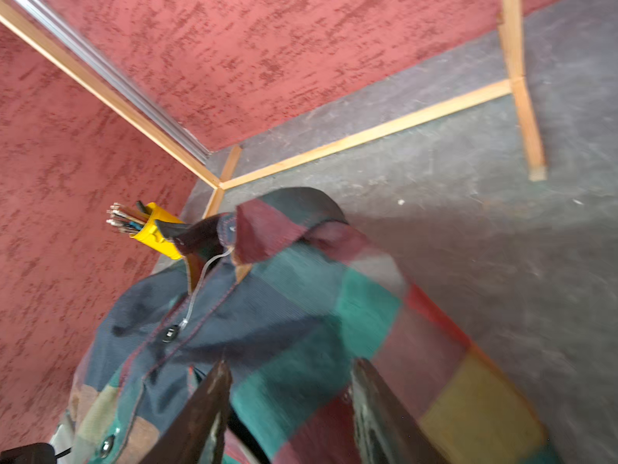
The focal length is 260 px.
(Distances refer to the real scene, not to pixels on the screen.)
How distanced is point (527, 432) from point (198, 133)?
942 mm

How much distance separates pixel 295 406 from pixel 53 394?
0.803m

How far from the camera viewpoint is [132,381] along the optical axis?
183 mm

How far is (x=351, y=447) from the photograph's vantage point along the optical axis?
0.446 feet

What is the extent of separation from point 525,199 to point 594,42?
0.206m

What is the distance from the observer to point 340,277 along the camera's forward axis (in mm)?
169

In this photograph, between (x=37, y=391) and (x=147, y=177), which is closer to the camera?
(x=37, y=391)

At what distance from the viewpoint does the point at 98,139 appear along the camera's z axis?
2.173 feet

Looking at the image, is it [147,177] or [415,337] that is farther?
[147,177]

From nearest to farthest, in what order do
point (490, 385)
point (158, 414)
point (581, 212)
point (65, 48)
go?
point (490, 385), point (158, 414), point (581, 212), point (65, 48)

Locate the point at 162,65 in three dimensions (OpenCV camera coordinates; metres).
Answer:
(-0.377, -0.399, 0.629)

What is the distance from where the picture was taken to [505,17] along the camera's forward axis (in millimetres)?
285

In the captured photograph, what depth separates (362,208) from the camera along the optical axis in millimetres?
399

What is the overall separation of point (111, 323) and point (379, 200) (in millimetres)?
360

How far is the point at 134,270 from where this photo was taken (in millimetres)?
730

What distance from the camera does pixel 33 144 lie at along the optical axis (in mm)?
558

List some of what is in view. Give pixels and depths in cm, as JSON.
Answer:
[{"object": "fabric", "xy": [283, 301], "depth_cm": 19.3}]

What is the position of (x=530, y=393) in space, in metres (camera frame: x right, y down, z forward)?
(0.173, 0.118, 0.223)
